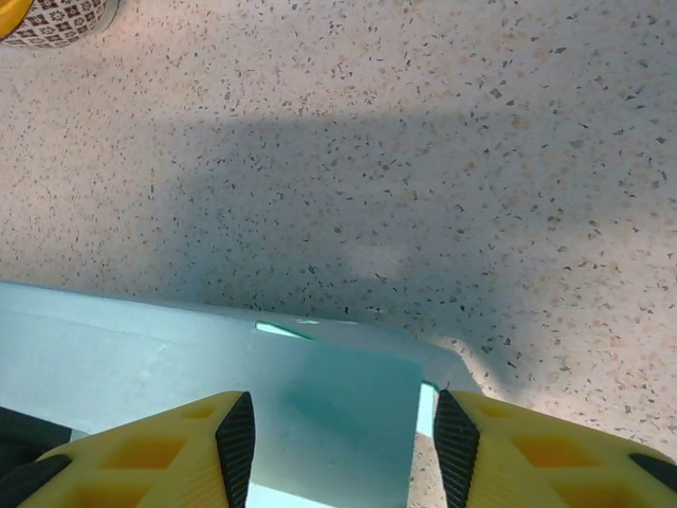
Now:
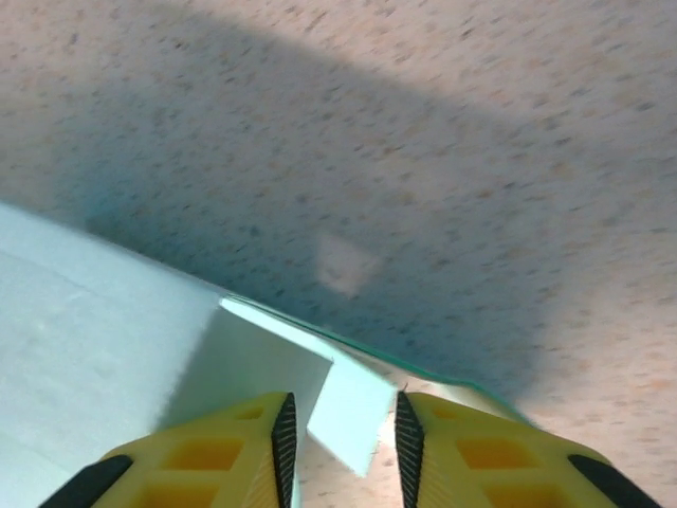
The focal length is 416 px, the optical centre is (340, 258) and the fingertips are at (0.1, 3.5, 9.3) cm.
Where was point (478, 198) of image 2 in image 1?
[466, 171]
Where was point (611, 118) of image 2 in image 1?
[539, 69]
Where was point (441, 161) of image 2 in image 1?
[427, 157]
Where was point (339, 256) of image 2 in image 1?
[380, 262]
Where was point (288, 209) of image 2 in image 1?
[329, 242]
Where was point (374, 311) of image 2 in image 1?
[424, 293]
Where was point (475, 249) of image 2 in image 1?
[481, 210]
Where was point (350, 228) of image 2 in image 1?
[380, 236]
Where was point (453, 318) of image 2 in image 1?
[487, 273]
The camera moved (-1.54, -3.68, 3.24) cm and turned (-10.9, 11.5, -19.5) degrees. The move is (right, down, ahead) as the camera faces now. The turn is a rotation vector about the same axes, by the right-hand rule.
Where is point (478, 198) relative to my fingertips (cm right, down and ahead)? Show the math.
Match in image 1: (466, 171)
Lens distortion: small
With the camera's turn undone = (466, 171) rotated by (10.9, -11.5, 19.5) degrees = (419, 126)
Disparity in y = 126 - 198 = -72 px
Pixels from centre = 126 - 258 = -132 px
Depth = (focal length * move down - pixels from centre * move ahead) / disparity = (416 * (-3.68) - (-132) * 3.24) / (-72) = (-1530.88 - (-427.68)) / (-72) = -1103.2 / (-72) = 15.3 cm
Right of the camera = (x - centre x) * depth / focal length = (478 - 340) * 15.3 / 416 = 5.1 cm
Down from the camera = (y - centre y) * depth / focal length = (198 - 258) * 15.3 / 416 = -2.2 cm
Offset = (right, down, depth) - fingertips = (5.1, -2.2, 15.3) - (0.1, 3.5, 9.3) = (5.0, -5.7, 6.0) cm
Is that point where the fingertips would close? no
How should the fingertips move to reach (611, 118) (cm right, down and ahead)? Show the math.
Match in image 1: (539, 69)
Lens distortion: small
With the camera's turn undone = (539, 69) rotated by (10.9, -11.5, 19.5) degrees = (522, 55)
Disparity in x = 522 - 611 = -89 px
Pixels from centre = 522 - 340 = 182 px
Depth = (focal length * move right - pixels from centre * move ahead) / disparity = (416 * (-1.54) - 182 * 3.24) / (-89) = (-640.64 - 589.68) / (-89) = -1230.32 / (-89) = 13.8 cm
Right of the camera: about 9.2 cm
Down from the camera: about -4.7 cm
Offset = (right, down, depth) - fingertips = (9.2, -4.7, 13.8) - (0.1, 3.5, 9.3) = (9.1, -8.2, 4.5) cm
Is that point where the fingertips would close? no
